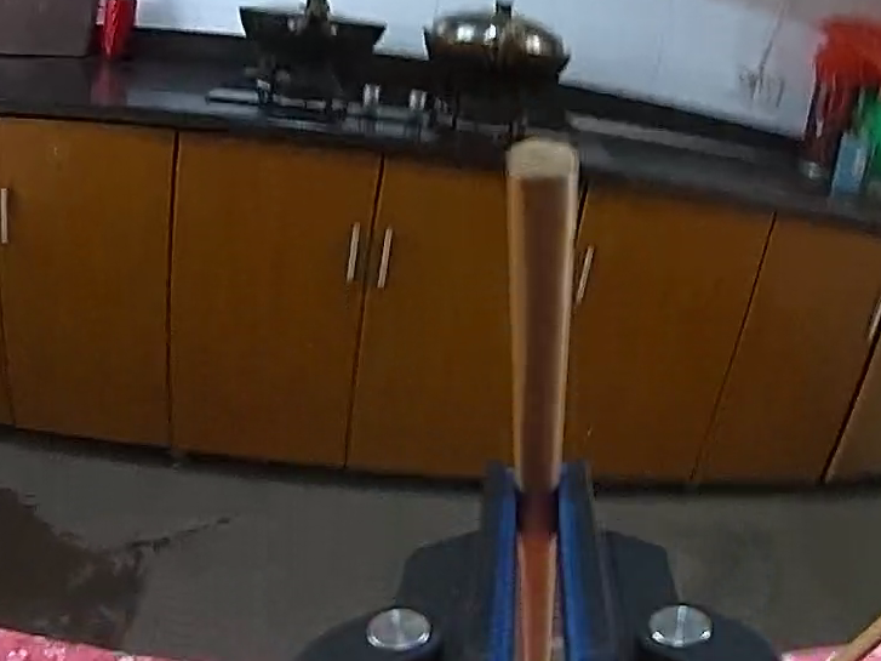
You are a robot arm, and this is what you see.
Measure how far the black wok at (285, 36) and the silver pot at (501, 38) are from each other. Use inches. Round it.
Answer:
approx. 17 inches
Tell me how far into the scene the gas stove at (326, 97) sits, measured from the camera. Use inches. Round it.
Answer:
approx. 55 inches
